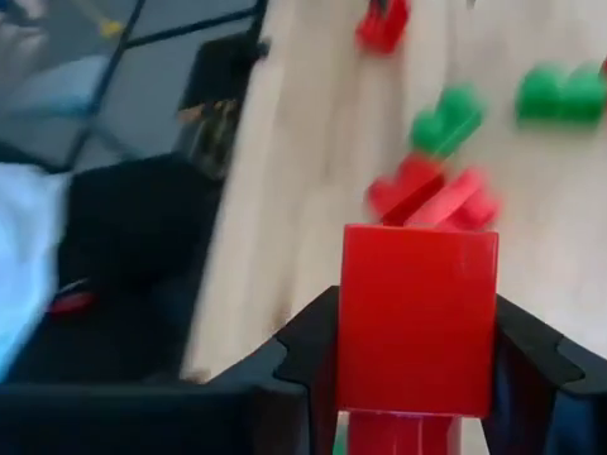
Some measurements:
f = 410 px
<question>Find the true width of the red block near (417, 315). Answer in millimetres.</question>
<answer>About 32 millimetres.</answer>
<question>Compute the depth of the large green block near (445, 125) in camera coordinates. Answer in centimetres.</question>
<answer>It's roughly 32.8 centimetres from the lens.</answer>
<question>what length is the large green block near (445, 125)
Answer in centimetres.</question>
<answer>I'd guess 6.3 centimetres.</answer>
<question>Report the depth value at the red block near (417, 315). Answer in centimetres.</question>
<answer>Depth: 8.4 centimetres.</answer>
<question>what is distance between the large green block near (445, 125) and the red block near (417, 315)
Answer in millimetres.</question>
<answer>Just about 269 millimetres.</answer>
